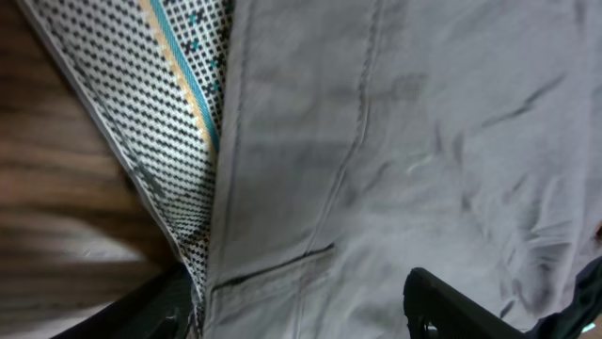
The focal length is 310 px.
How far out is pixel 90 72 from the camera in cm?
6.3

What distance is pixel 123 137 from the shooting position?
0.236 ft

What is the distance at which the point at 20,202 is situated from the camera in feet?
0.216

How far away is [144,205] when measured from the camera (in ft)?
0.266

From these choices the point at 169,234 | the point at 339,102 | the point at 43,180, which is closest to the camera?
the point at 43,180

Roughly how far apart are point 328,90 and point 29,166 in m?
0.082

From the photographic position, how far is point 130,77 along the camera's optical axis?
0.221ft

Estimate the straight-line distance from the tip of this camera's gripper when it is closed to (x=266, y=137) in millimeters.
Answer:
45

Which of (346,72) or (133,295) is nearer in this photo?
(133,295)

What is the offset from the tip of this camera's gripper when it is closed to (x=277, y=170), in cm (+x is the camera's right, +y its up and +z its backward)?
(-0.7, 3.4, -0.9)

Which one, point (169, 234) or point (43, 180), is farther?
point (169, 234)

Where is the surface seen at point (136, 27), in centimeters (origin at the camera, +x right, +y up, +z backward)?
(-3.5, 3.0, -6.4)

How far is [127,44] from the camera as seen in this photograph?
2.54 inches

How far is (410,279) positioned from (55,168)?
0.096 metres

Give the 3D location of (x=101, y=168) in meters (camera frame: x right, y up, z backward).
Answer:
(-0.048, 0.001, -0.072)

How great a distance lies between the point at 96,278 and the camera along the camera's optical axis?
0.081 m

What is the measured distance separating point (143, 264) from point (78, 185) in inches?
1.14

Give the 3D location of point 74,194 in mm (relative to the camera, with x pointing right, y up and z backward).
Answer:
(-53, -6, -71)

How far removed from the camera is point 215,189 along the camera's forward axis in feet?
0.301

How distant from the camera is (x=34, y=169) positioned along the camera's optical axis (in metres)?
0.065

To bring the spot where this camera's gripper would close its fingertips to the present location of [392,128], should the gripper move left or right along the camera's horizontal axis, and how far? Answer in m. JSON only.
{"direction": "right", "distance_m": 0.039}

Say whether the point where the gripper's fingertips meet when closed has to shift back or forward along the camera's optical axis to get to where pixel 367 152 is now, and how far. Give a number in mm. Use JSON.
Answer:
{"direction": "forward", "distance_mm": 31}

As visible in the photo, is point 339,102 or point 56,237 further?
point 339,102

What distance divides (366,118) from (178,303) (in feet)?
0.292

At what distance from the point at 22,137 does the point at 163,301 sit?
0.047 meters

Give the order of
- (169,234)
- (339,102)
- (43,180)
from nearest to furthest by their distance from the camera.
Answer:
1. (43,180)
2. (169,234)
3. (339,102)

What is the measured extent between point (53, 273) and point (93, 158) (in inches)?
1.24
